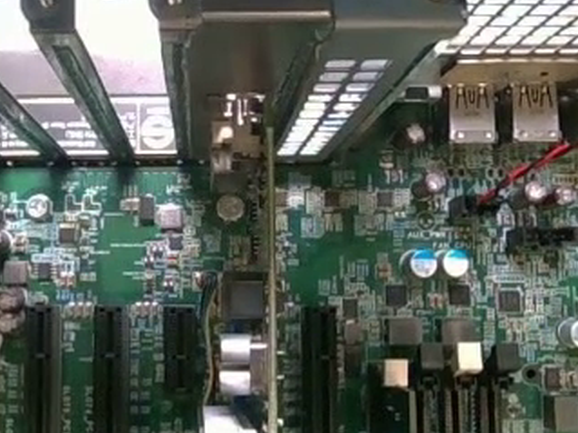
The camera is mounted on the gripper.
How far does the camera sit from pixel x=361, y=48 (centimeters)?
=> 12.2 cm.
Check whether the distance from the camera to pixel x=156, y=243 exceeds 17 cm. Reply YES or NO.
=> YES.
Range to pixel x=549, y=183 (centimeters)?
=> 22.4 cm.
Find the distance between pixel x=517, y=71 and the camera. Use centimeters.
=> 20.4 cm.
